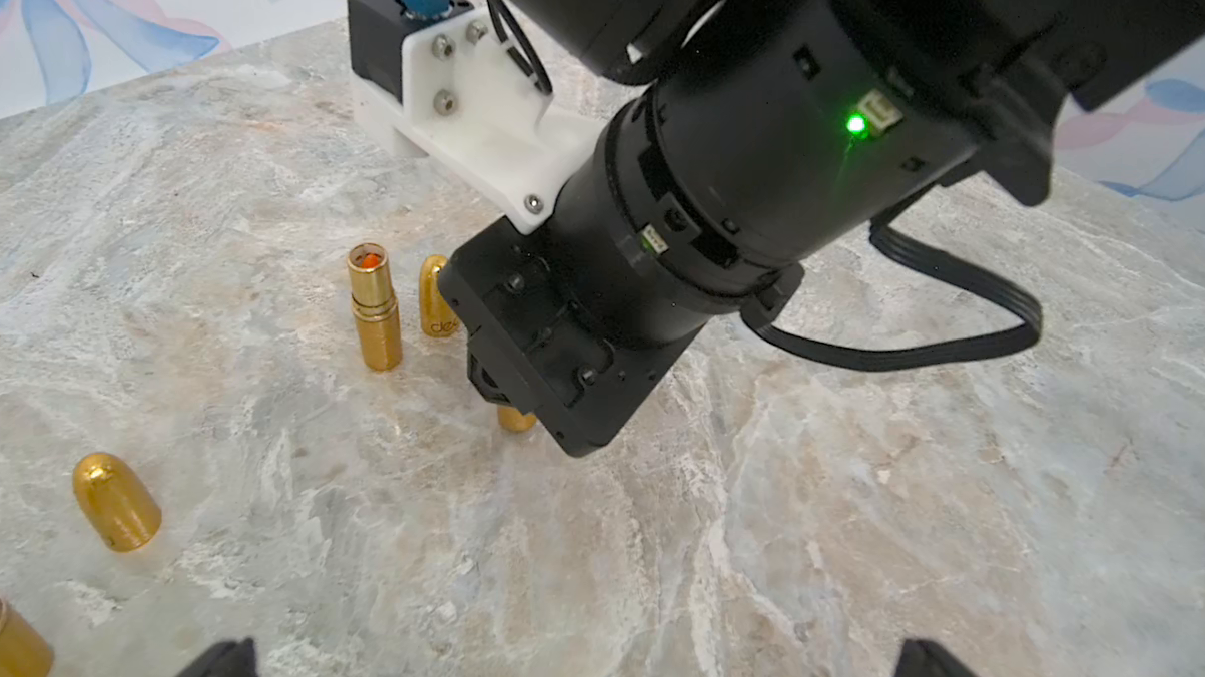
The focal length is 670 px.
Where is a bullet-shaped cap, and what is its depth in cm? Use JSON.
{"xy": [114, 497], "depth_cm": 23.5}
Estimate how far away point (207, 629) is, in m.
0.23
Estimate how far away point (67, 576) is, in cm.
24.1
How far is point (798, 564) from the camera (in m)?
0.27
